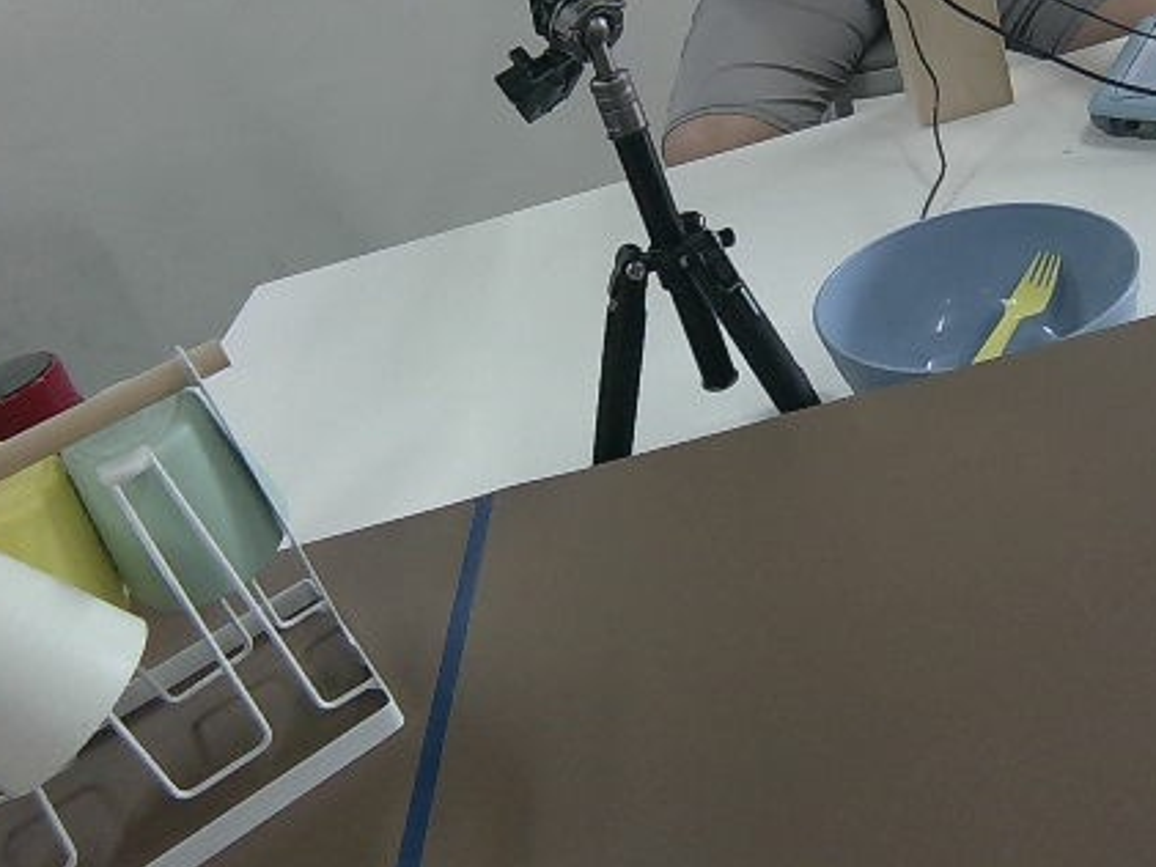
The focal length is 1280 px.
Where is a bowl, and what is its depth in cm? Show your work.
Pixel: (910, 305)
Edge pixels: (815, 325), (1135, 245)
Size in the image = sqrt((1135 - 815)**2 + (325 - 245)**2) = 330 px
Actual size ~ 19.4 cm
Depth = focal length * actual size / size in the image = 1280 * 19.4 / 330 = 75.2 cm
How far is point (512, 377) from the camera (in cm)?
102.0
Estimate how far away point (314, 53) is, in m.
2.373
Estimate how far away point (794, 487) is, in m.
0.622
